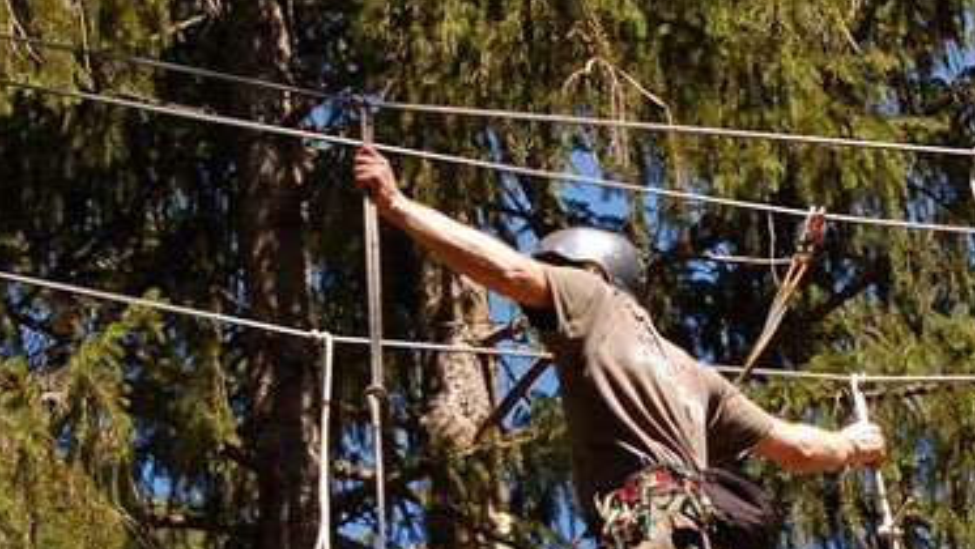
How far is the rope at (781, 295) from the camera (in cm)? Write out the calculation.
Opposite edges: (821, 208), (746, 381)
Real span ≈ 38.6 cm
Span in the image = √((821 − 746)² + (381 − 208)²) = 189 px
Focal length ≈ 4320 px
Distance = focal length × real span ÷ span in the image = 4320 × 38.6 ÷ 189 = 882.3 cm
